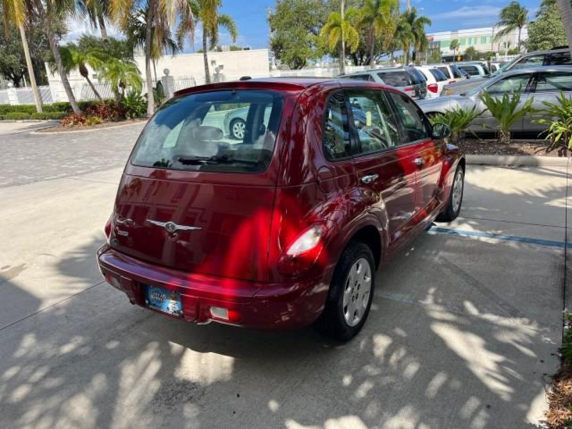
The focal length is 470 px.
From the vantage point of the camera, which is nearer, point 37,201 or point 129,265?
point 129,265

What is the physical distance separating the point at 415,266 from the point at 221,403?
8.00ft

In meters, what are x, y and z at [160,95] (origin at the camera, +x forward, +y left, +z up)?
(26.08, 7.02, 6.65)

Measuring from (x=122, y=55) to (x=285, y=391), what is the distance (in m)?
22.5

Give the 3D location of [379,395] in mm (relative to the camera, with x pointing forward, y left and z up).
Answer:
(2752, -553, -1070)

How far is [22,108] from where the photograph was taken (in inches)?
1156

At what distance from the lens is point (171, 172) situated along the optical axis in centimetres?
302

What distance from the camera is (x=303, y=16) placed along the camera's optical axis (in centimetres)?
5666

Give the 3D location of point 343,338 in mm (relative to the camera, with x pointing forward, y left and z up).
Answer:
(3164, -388, -841)

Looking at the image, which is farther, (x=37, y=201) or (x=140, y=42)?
(x=140, y=42)

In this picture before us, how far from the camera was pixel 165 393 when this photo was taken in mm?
2854

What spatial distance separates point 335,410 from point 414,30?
51957mm

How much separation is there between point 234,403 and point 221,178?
1.33 m

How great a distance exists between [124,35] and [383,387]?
23.7 m

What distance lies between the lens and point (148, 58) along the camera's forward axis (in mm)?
21453

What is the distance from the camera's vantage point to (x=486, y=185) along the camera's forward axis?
729 cm

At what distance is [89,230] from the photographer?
19.3 ft

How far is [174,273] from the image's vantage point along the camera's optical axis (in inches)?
113

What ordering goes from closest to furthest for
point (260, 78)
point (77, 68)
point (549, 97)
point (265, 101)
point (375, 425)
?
point (375, 425) → point (265, 101) → point (260, 78) → point (549, 97) → point (77, 68)

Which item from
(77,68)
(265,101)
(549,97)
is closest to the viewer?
(265,101)

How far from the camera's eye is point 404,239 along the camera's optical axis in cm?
398

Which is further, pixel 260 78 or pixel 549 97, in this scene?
pixel 549 97

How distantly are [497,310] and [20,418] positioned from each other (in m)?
3.34
